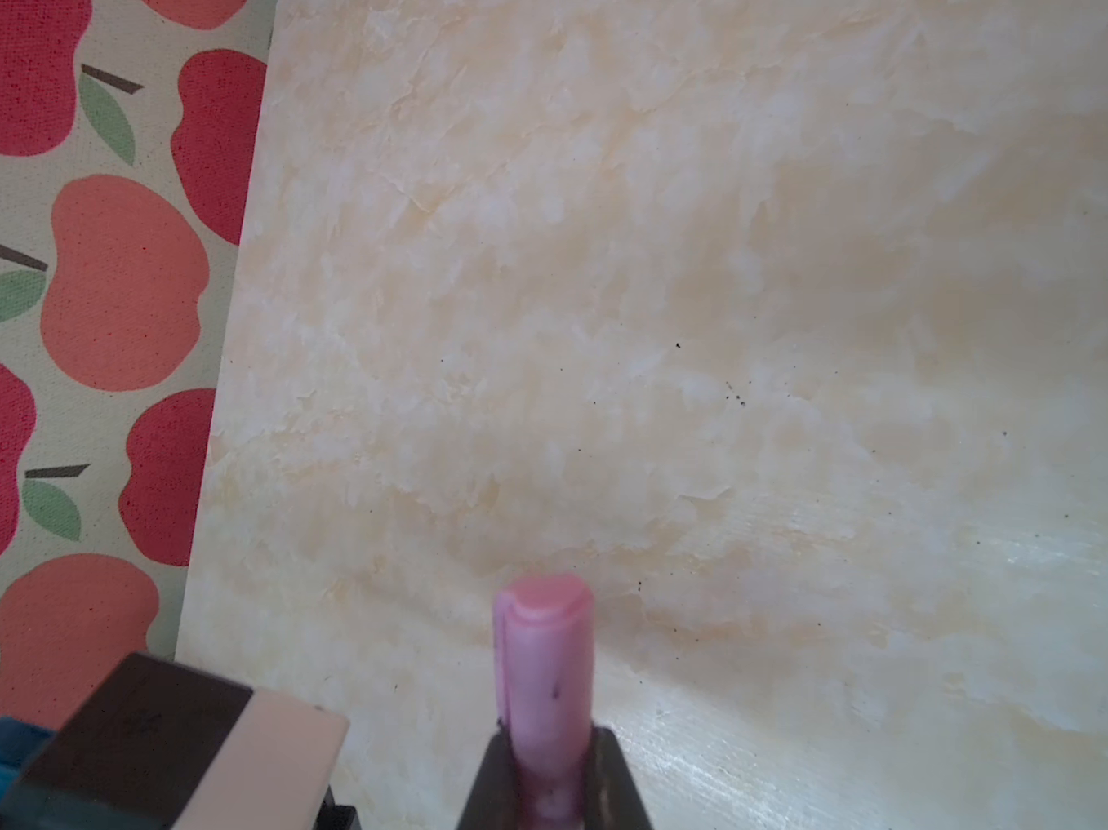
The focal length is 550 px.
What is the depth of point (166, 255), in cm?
55.3
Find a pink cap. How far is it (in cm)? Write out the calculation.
Location: (544, 610)
Endpoints: (508, 728), (590, 728)
Size in pixels = 590 - 508 = 82 px
Physical size ≈ 1.2 cm
Depth = focal length * physical size / size in pixels = 550 * 1.2 / 82 = 8.0 cm
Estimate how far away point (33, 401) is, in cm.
48.8
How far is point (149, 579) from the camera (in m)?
0.584
